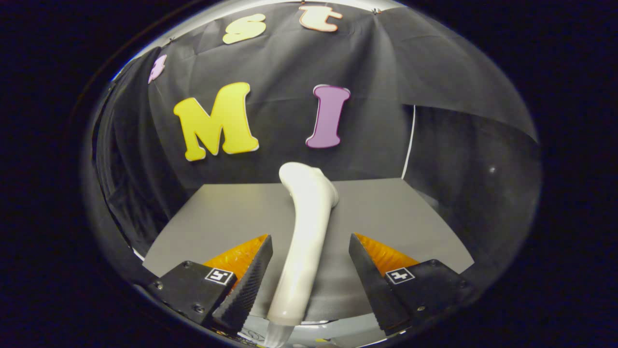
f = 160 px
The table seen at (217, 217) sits 0.247 m from the camera.
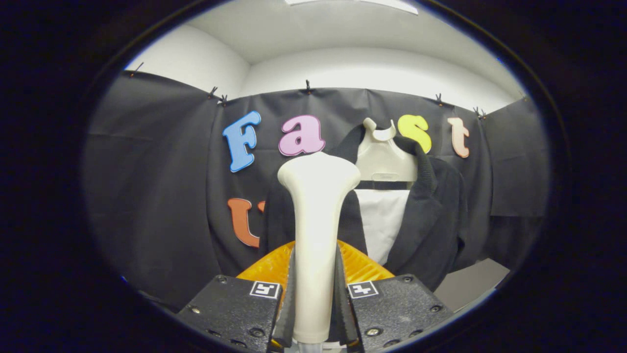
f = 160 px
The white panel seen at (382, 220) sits 0.224 m from the camera.
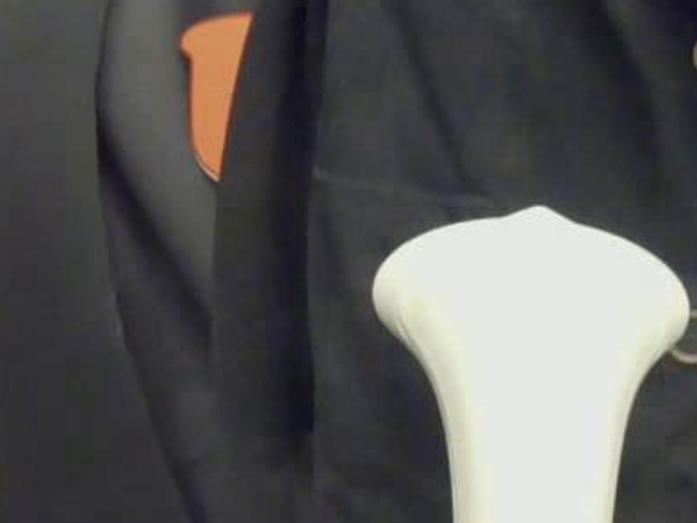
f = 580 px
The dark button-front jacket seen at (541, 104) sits 0.196 m from the camera.
